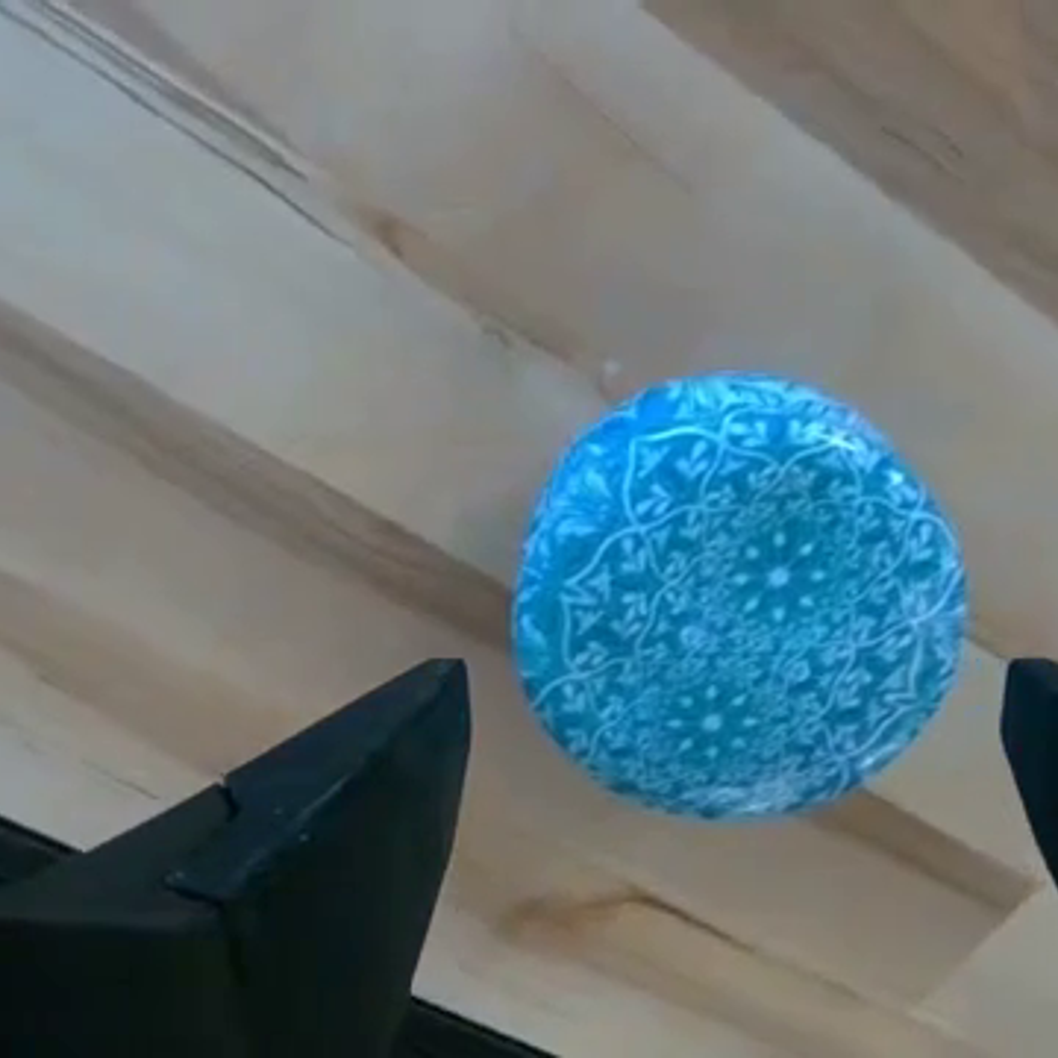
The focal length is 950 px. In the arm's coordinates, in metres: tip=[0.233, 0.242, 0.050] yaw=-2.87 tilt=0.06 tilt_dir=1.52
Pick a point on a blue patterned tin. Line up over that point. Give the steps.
Blue patterned tin: pixel (742, 639)
Going straight down, the gripper lands at: (746, 613)
Error right in the image ≈ -0.001 m
Error up in the image ≈ -0.004 m
Image right, in the arm's axes = (cos(yaw), sin(yaw)) = (cos(-2.87), sin(-2.87)) = (-0.963, -0.268)
Image up, in the arm's axes = (-sin(yaw), cos(yaw)) = (0.268, -0.963)
Move = error right × image right + error up × image up = -0.001 × (-0.963, -0.268) + (-0.004) × (0.268, -0.963) = (0.000, 0.004) m
Goal = tip + move = (0.233, 0.242) + (0.000, 0.004) = (0.233, 0.246) m
Length of the move = √(0.000² + 0.004²) = 0.004 m
Lined up to begin with (within 0.02 m)? 0.004 < 0.02, so yes
